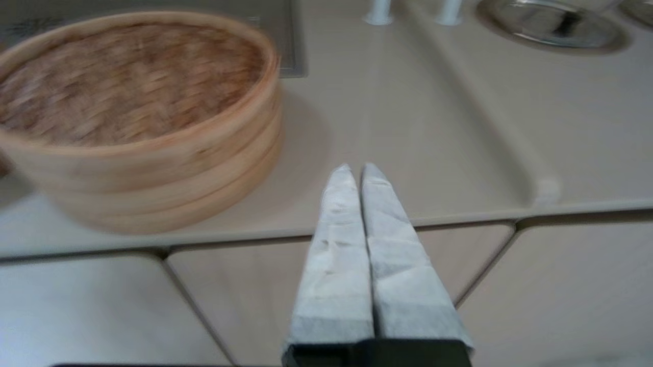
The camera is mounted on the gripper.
- the surface at (241, 71) depth from viewpoint: 328 millimetres
- nearer of the surface at (289, 100) and the surface at (456, 183): the surface at (456, 183)
- camera-to-surface at (35, 169) distance: 254 millimetres
- line length the surface at (342, 75) to the surface at (276, 227): 289 millimetres
- line length the surface at (35, 169) to the surface at (241, 71): 190 millimetres
